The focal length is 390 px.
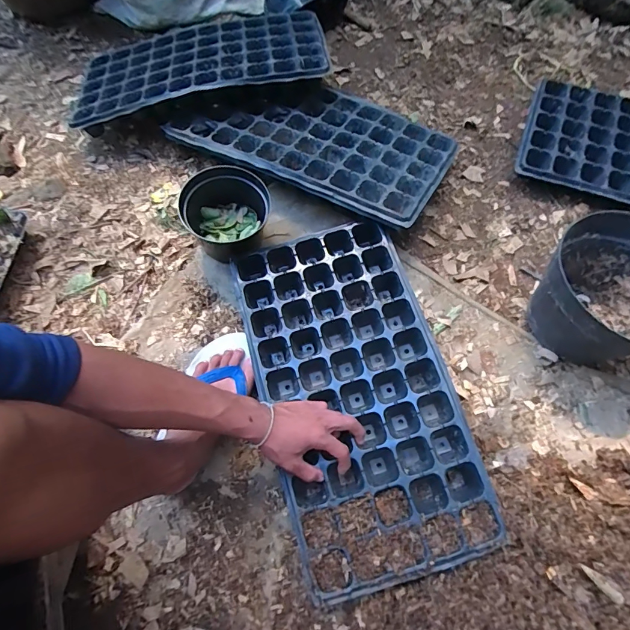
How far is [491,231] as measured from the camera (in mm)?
752

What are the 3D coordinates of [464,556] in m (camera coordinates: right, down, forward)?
(0.197, 0.318, 0.509)

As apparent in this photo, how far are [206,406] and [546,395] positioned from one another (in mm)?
522

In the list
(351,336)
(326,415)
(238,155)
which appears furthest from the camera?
(238,155)

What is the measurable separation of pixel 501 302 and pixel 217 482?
1.862 ft

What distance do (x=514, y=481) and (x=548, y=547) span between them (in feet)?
0.296

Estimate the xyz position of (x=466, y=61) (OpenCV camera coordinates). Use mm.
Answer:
(358, -601, 921)

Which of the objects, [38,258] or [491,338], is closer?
[491,338]

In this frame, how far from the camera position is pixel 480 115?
866mm

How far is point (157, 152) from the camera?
2.752ft

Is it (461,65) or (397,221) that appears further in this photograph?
(461,65)

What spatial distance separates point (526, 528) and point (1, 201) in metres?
1.092

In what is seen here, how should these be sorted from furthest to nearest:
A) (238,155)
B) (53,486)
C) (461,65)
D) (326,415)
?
(461,65), (238,155), (326,415), (53,486)

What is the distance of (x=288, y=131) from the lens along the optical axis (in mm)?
765

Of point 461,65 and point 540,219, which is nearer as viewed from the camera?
point 540,219

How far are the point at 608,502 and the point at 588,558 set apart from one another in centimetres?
10.2

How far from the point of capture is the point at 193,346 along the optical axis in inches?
26.89

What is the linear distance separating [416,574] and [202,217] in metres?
0.665

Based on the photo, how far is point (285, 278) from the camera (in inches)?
26.42

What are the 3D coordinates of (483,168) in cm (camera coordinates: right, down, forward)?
(35.3, -30.6, 81.3)

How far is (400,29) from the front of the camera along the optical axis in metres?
0.976

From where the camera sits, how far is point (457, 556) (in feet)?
1.671

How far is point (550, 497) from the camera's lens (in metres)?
0.537
